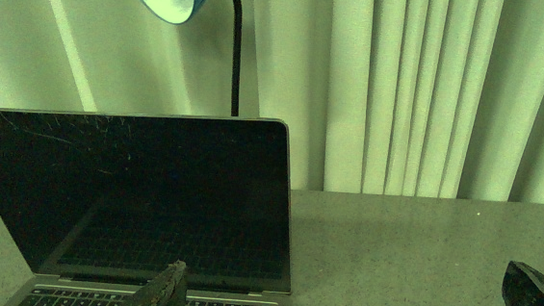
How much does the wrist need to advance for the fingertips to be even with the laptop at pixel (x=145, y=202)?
approximately 22.7 cm
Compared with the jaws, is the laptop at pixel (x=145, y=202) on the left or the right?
left
